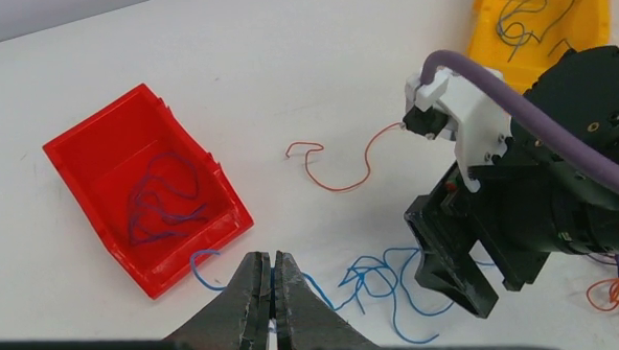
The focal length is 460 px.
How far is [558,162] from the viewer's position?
0.222 meters

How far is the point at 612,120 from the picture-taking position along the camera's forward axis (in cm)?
19.9

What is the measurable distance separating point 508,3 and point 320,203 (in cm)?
35.6

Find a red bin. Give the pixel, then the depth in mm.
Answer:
(96, 124), 443 mm

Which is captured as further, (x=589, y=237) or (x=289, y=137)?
(x=289, y=137)

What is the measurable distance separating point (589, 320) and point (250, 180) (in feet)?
1.135

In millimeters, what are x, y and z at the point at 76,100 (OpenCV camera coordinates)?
(-294, -94, 558)

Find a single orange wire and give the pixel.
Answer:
[336,190]

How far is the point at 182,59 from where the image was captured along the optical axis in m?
0.586

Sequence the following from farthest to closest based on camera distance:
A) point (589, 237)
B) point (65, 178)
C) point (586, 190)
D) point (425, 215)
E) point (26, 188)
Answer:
1. point (26, 188)
2. point (65, 178)
3. point (425, 215)
4. point (589, 237)
5. point (586, 190)

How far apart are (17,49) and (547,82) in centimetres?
66.0

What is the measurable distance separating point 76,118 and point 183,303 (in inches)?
11.05

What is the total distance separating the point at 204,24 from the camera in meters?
0.616

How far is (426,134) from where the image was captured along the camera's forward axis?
0.950 ft

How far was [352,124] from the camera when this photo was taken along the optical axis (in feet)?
1.715

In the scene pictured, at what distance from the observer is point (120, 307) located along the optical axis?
42.3 centimetres

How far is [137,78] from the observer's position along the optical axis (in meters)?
0.571

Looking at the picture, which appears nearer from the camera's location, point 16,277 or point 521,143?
point 521,143

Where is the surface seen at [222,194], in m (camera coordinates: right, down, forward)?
(-0.082, 0.019, 0.418)
